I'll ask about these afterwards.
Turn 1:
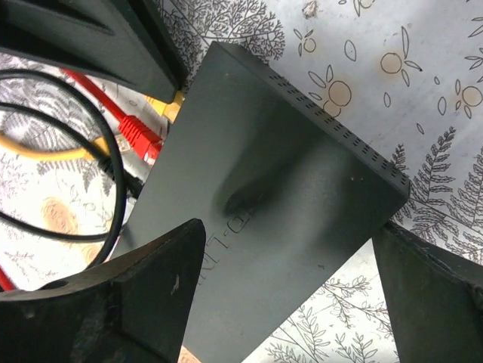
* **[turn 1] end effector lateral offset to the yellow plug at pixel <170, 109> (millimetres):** left 58
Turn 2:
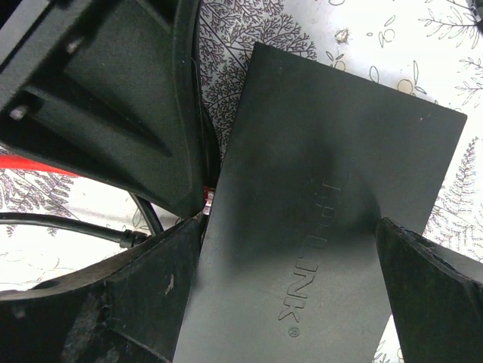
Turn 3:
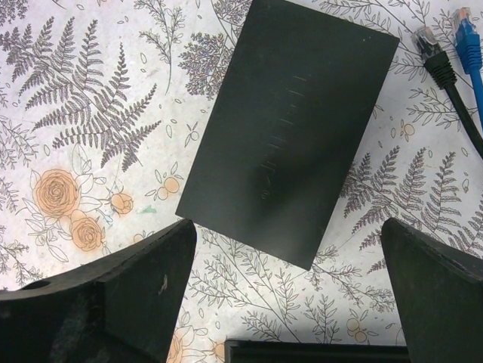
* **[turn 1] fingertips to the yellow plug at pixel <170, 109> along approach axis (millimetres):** 50
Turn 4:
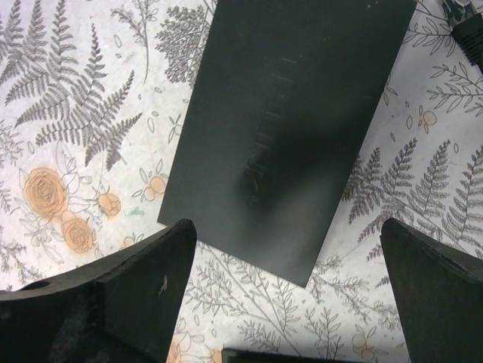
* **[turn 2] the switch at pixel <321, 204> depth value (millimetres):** 147
